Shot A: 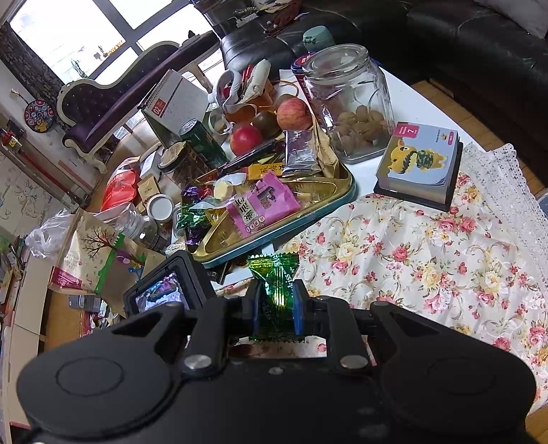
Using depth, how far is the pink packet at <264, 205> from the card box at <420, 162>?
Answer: approximately 24.5 cm
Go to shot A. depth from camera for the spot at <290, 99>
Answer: approximately 51.7 cm
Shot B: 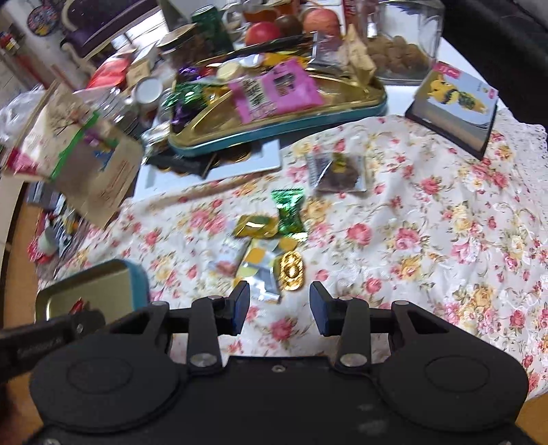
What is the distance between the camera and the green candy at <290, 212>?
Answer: approximately 26.0 cm
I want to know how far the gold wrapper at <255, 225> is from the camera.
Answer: approximately 26.3 cm
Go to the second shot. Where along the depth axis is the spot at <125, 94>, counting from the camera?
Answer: approximately 42.5 cm
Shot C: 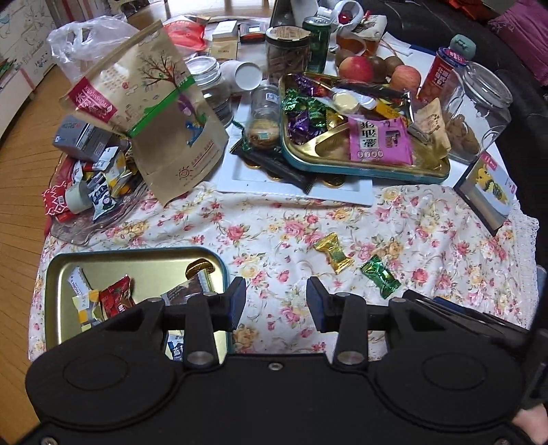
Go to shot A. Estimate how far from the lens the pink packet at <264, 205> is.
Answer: approximately 40.4 cm
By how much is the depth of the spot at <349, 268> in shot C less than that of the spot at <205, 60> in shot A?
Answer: 153.6 cm
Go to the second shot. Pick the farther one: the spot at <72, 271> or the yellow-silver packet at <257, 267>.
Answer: the spot at <72, 271>
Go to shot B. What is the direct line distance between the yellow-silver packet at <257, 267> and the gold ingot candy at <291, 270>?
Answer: approximately 3.3 cm
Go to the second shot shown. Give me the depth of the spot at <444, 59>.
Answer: approximately 33.4 cm
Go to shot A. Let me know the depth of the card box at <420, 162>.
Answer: approximately 34.2 cm
